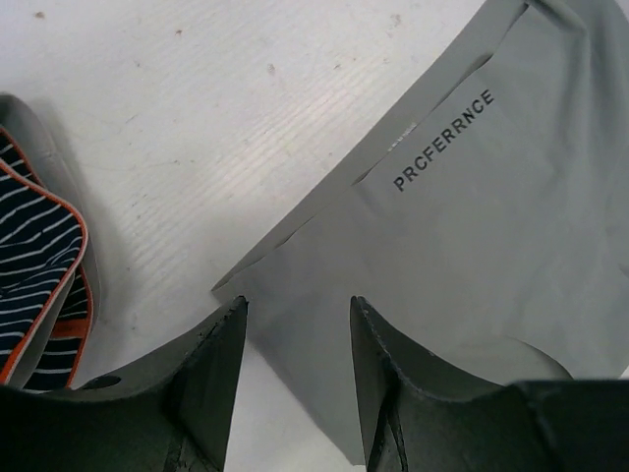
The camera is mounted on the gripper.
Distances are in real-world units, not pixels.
Question: What is the distance between pixel (x=64, y=129) and pixel (x=379, y=36), measured point to point?
Answer: ~16.1 centimeters

Question: Quick check: how far is pixel (x=396, y=86) from pixel (x=427, y=203)?
Answer: ~6.6 centimeters

Question: How far is pixel (x=427, y=203) from me, looking through this camera?
Answer: ~21.5 centimeters

